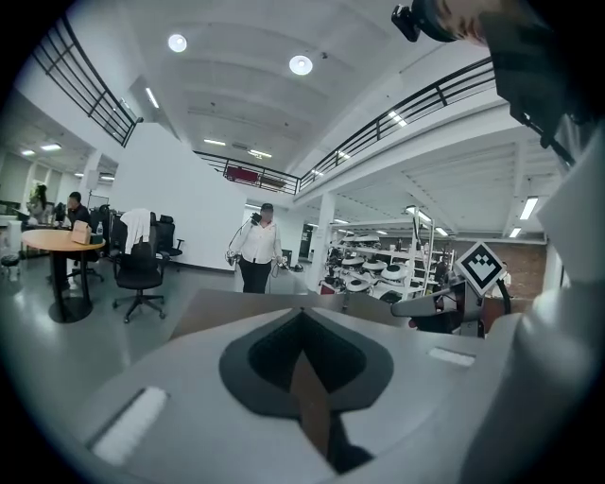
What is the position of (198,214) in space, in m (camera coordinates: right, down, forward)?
(-2.456, -0.626, 2.955)

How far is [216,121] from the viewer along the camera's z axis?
4636mm

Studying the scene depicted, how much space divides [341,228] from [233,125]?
21.434 feet

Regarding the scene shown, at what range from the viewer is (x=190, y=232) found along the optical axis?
9.430ft

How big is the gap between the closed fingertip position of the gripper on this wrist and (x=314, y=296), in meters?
0.844

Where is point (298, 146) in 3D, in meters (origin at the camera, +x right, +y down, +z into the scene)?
(-0.182, -4.389, 5.948)

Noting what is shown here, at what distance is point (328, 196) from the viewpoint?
320.1 cm

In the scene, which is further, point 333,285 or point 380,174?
point 333,285

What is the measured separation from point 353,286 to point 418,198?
2.298m

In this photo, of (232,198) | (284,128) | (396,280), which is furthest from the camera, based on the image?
(284,128)

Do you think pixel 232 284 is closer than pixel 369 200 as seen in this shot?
Yes

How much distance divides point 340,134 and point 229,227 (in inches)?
198.73

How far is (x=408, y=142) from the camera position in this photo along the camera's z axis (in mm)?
1449

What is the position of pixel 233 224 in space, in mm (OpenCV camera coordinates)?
(-1743, -405, 3447)

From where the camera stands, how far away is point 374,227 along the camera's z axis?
7.530ft

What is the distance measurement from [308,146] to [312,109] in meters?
1.610

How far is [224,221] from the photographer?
10.859 feet

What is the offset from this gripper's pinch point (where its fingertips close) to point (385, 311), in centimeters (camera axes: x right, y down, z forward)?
(50.2, 38.5, 64.5)

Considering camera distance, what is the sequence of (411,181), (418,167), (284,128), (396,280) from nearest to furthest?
(396,280)
(418,167)
(411,181)
(284,128)

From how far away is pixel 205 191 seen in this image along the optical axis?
117.88 inches

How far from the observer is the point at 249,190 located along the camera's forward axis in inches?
183.16

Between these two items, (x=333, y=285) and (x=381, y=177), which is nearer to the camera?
(x=381, y=177)

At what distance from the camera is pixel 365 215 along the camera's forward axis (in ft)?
16.971

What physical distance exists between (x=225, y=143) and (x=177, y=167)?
198.55 inches

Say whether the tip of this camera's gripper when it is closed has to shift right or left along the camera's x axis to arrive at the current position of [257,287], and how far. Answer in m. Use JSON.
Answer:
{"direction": "left", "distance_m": 0.564}

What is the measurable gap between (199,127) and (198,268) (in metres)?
6.752

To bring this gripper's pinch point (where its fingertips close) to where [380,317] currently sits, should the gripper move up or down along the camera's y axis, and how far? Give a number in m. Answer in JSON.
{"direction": "down", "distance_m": 0.364}
